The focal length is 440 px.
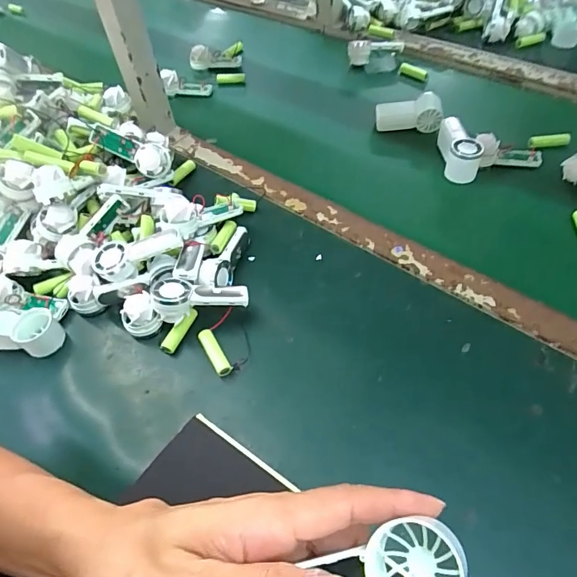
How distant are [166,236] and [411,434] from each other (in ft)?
1.027

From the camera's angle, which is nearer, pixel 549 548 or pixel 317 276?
pixel 549 548

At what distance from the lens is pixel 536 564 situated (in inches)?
12.48

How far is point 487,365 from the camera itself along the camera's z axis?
40.5 centimetres

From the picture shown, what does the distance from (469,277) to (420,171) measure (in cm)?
20.9

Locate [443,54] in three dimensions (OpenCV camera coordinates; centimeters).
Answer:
(26.3, -39.7, 74.2)

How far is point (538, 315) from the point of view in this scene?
1.426 ft

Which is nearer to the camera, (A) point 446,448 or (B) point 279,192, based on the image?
(A) point 446,448

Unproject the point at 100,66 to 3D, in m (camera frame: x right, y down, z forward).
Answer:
(-0.458, -0.542, 1.068)

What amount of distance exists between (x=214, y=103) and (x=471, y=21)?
0.478m

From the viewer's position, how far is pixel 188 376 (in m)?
0.426

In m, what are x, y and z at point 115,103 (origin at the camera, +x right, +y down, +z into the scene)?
(-0.276, -0.296, 0.699)

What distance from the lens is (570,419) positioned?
14.61 inches

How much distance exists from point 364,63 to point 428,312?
1.736 ft

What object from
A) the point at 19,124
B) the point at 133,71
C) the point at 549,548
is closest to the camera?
the point at 549,548

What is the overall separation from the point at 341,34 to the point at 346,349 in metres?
0.702

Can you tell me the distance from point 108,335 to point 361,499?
35.2cm

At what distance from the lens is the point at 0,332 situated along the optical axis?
0.434 m

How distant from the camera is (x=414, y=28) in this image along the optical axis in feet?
2.575

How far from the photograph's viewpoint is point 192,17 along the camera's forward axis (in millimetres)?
1131

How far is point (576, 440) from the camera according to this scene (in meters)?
0.361

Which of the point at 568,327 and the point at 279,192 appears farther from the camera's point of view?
the point at 279,192

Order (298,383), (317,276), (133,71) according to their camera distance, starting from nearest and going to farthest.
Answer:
(298,383) < (317,276) < (133,71)
